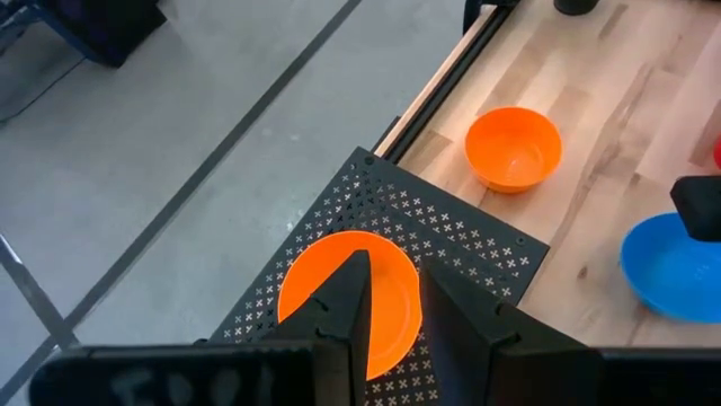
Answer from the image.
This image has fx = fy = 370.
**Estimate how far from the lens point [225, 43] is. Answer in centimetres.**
Approximately 207.5 centimetres.

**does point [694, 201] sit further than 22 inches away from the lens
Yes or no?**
no

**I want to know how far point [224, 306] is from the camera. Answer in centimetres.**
141.0 centimetres from the camera.

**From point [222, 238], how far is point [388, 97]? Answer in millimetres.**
955 millimetres

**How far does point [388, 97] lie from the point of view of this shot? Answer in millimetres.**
Maybe 1658 millimetres.

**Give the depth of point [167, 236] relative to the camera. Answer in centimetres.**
Close to 160.7 centimetres.

